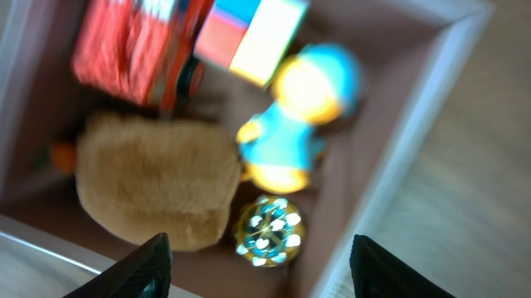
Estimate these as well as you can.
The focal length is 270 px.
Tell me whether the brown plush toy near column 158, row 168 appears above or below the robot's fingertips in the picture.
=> above
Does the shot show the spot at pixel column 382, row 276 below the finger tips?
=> yes
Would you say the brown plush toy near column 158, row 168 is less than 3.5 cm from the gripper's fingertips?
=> no
